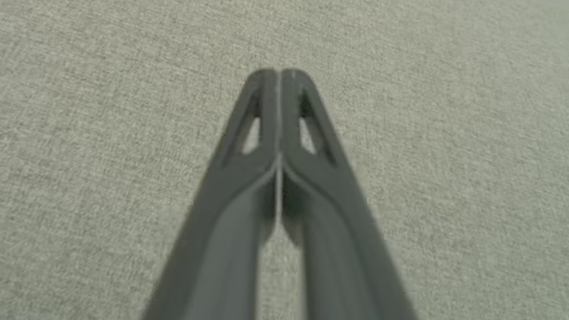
[INFO] more distant of pixel (52, 88) / pixel (179, 290): pixel (52, 88)
[INFO] pixel (54, 312) camera range: 15cm
[INFO] pixel (165, 186) distance from viewpoint: 18cm
[INFO] pixel (541, 194) depth value: 26cm
[INFO] distance camera to pixel (109, 100): 19cm
[INFO] pixel (511, 188) camera depth: 25cm
[INFO] Euclidean pixel (54, 312)–pixel (541, 194): 21cm
